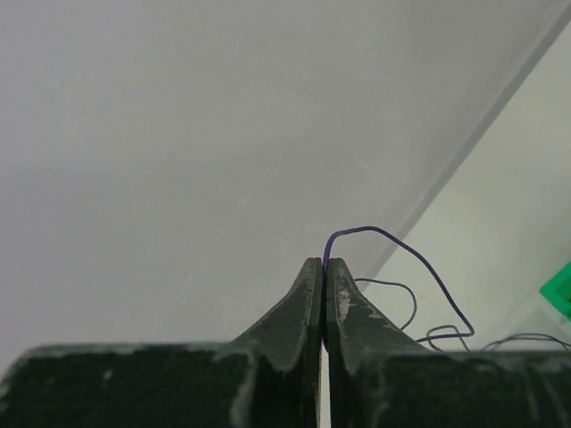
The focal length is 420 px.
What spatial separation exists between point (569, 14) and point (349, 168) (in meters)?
0.404

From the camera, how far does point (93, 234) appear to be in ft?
1.513

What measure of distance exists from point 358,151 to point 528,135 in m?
0.233

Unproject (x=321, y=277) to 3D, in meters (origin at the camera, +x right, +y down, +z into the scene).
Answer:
(0.011, 0.018, 0.121)

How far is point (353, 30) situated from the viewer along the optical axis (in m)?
0.479

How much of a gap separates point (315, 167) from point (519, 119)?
29.9cm

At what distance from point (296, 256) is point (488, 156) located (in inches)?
12.06

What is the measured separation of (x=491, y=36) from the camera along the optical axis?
560mm

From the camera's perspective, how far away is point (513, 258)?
0.482 m

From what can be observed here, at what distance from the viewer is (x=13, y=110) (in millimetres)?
388

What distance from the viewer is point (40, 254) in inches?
17.65

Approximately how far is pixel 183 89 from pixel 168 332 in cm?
30.2

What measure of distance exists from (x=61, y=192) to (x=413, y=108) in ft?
1.398

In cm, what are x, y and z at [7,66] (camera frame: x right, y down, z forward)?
(-22.9, -12.2, 37.4)

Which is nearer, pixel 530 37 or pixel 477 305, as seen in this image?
pixel 477 305

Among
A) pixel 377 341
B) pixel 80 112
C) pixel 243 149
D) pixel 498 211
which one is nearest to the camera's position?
pixel 377 341

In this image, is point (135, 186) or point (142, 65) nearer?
point (142, 65)

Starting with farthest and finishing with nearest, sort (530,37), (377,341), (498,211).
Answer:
1. (530,37)
2. (498,211)
3. (377,341)

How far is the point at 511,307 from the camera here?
46.0cm

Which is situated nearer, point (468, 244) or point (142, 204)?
point (142, 204)

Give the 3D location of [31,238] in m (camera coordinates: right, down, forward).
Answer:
(-0.246, 0.024, 0.438)

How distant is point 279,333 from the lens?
0.082 metres

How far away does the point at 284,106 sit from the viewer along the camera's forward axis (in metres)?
0.485
